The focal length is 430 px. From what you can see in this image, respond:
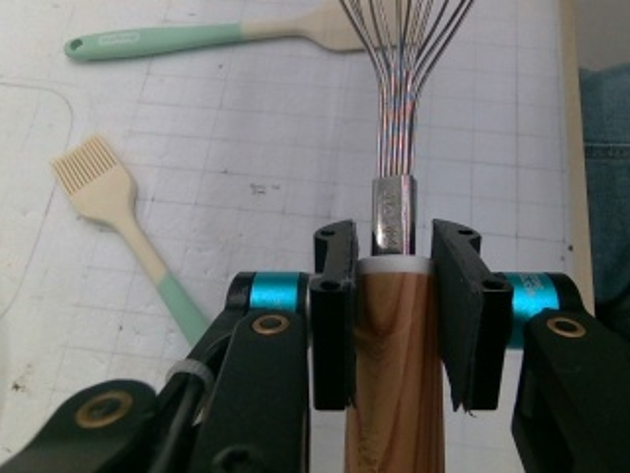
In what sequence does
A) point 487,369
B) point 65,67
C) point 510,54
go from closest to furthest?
point 487,369
point 510,54
point 65,67

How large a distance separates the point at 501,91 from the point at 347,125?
0.089 m

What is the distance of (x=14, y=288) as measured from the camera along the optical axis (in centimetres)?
22.6

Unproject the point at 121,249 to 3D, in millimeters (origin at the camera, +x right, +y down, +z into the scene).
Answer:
(-98, 6, 226)

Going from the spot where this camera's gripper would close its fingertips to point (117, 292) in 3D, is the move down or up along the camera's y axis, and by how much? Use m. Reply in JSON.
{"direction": "down", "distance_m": 0.022}

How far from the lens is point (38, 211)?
23.8 centimetres

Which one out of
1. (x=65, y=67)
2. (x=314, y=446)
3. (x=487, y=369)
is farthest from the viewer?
(x=65, y=67)

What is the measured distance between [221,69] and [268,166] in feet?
0.230

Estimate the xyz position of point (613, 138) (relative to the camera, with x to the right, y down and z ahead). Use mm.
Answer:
(210, -69, 280)

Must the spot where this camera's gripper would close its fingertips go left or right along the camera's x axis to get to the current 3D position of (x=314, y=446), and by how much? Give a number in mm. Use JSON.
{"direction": "left", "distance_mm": 21}

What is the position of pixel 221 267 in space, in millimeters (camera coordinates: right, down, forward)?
(-46, 15, 217)

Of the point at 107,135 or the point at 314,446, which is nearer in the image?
the point at 314,446

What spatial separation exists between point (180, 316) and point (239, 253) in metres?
0.040

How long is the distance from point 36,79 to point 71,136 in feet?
0.159

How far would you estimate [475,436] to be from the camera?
182 millimetres

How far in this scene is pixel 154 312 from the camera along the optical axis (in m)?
0.214

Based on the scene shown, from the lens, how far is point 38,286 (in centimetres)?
22.5

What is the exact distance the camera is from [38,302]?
0.729 ft

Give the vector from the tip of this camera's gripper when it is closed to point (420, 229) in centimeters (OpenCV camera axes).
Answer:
(3.3, -1.0, 10.0)

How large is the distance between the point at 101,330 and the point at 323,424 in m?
0.116

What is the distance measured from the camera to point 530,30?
0.240m

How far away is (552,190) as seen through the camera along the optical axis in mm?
211

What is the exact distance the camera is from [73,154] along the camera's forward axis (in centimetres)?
24.0

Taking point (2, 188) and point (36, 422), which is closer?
point (36, 422)

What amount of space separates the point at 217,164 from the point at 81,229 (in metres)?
0.077

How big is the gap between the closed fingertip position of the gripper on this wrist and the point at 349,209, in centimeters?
11.0
